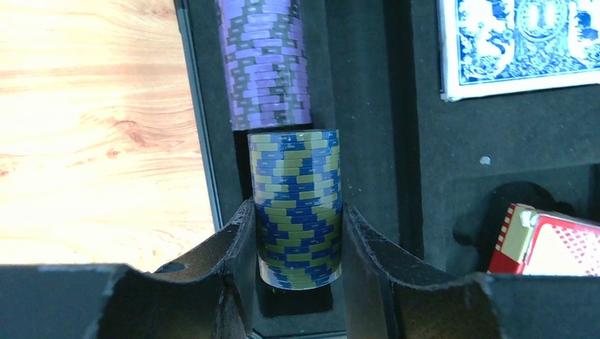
1. Which one is more distant from the lens: pixel (51, 224) or the blue card deck at (516, 42)?
When pixel (51, 224) and the blue card deck at (516, 42) are compared by camera distance, the farther is pixel (51, 224).
2. does the red card deck at (552, 244) sit further than 20cm away from the lens
Answer yes or no.
No
3. Work out how far pixel (584, 127) is from the camera's viewpoint. In cm, please.
In this image, the depth of pixel (584, 127) is roughly 15.3cm.
4. Find the depth of pixel (529, 195). In cm, please.
The z-distance from the camera to pixel (529, 195) is 17.2cm.
5. Please compare pixel (85, 246) and pixel (337, 313) and say which is nearer to the camera.
Comparing pixel (85, 246) with pixel (337, 313), the nearer to the camera is pixel (337, 313).
6. Any idea how far the blue card deck at (516, 42) is from the red card deck at (552, 244), in cm?
The actual distance between the blue card deck at (516, 42) and the red card deck at (552, 244) is close to 9.6cm.
7. How far apart are pixel (356, 241) and pixel (51, 224) in real space, point to point, in cm?
The estimated distance from pixel (51, 224) to pixel (356, 241) is 22.5cm.
